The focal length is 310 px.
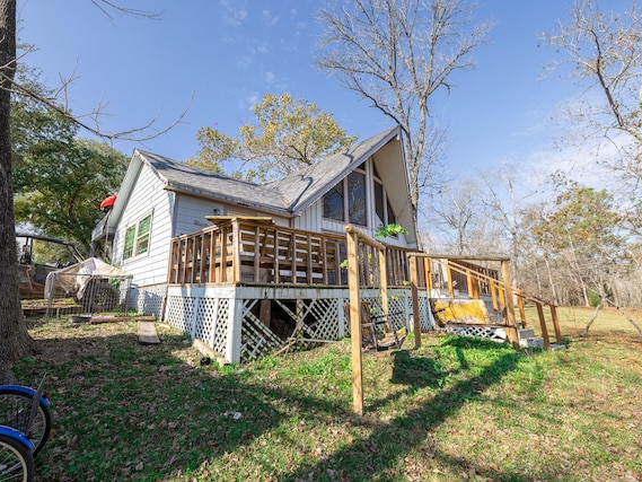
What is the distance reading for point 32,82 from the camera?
15133 millimetres

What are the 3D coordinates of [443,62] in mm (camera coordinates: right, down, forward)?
(6526, -9538, 16640)

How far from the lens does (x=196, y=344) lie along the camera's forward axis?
6413 mm

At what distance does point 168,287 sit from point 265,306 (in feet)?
13.2

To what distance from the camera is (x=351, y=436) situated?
3761mm

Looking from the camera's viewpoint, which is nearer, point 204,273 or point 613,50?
point 204,273

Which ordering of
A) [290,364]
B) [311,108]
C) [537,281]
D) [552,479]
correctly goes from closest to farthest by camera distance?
[552,479] < [290,364] < [311,108] < [537,281]

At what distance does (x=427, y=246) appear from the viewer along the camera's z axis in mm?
36440

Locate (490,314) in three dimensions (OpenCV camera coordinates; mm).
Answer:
(5373, 2341, 10004)

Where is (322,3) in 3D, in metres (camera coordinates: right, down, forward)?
(0.01, -12.37, 15.95)

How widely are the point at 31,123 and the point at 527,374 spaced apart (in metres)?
27.3

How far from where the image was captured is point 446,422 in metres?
4.23

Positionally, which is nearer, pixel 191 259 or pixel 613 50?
pixel 191 259

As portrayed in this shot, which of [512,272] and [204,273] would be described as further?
[512,272]

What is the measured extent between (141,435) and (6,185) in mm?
4549

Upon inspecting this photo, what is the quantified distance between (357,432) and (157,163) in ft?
34.8

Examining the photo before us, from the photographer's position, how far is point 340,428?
391 cm

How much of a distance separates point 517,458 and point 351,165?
32.3 ft

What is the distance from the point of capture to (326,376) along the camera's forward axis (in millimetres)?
5310

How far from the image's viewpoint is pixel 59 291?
11.5 metres

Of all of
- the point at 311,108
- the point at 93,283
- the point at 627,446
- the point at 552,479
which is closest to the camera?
the point at 552,479

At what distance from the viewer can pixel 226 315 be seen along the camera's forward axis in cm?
614

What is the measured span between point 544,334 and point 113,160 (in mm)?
29418
